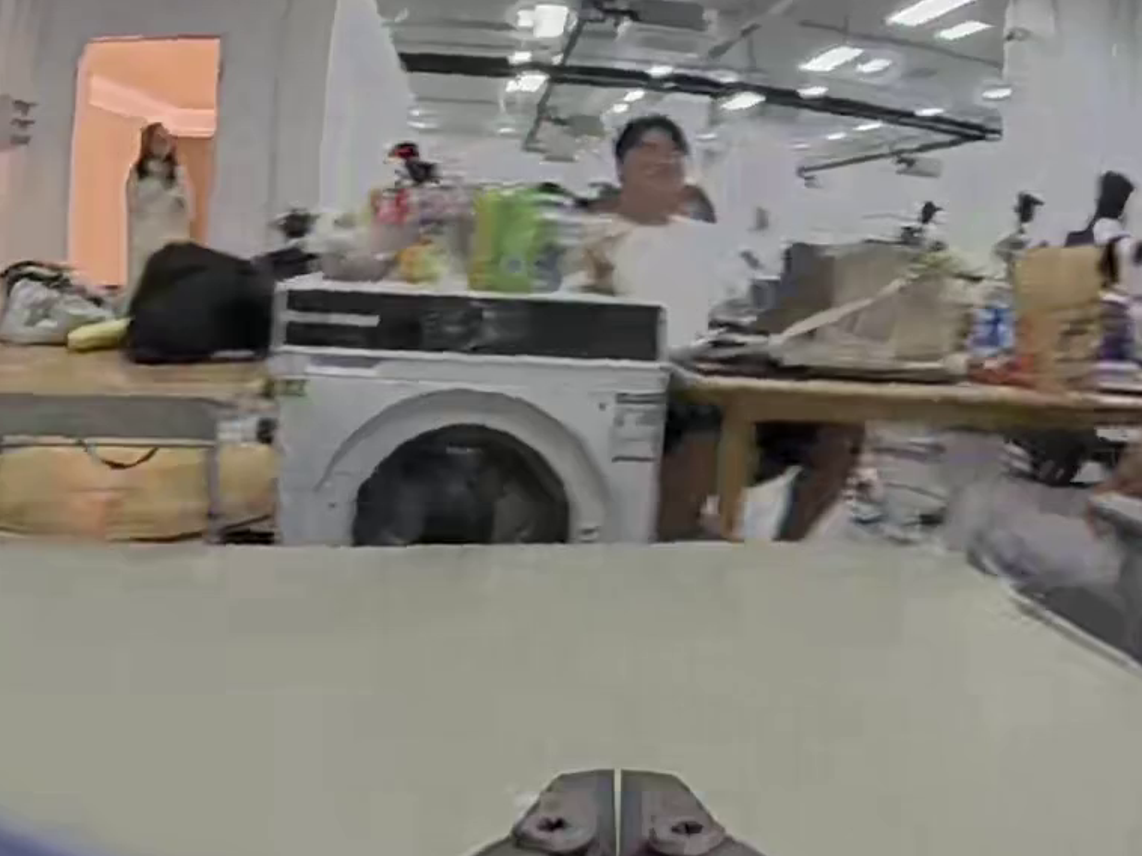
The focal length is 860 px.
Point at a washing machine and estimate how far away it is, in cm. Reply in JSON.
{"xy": [472, 419], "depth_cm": 124.8}
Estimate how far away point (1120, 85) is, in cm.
554.4
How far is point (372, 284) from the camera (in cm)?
120.7
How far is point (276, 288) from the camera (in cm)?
118.1
